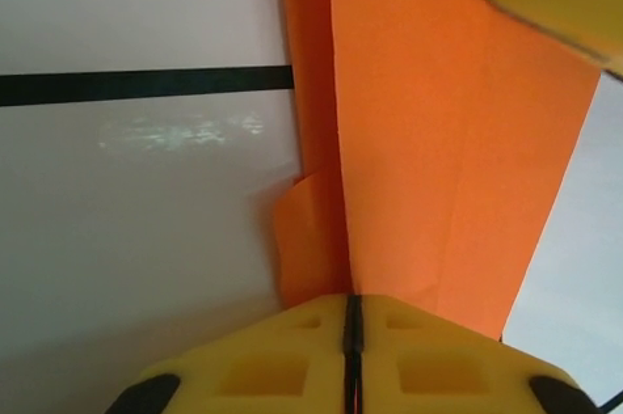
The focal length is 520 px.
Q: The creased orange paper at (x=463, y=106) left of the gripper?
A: no
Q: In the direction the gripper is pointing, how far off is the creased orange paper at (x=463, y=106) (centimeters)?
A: 3.3 centimeters
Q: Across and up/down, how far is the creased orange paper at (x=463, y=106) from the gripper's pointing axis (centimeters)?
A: right 2.3 centimeters and up 2.7 centimeters
